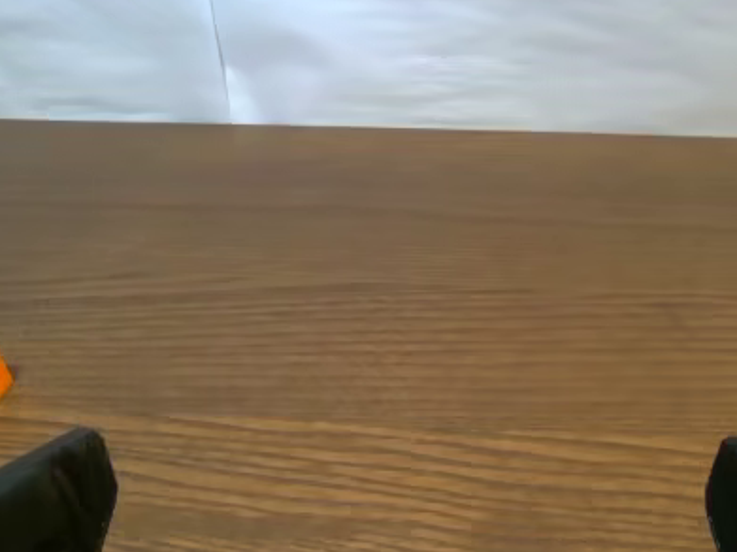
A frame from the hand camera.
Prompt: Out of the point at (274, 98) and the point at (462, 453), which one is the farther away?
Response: the point at (274, 98)

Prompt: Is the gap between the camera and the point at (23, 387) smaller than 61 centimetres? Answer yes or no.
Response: yes

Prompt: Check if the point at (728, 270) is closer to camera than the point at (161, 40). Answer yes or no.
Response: yes

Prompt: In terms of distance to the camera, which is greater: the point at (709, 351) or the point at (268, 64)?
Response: the point at (268, 64)

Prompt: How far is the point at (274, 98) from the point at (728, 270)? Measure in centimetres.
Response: about 44.2 centimetres

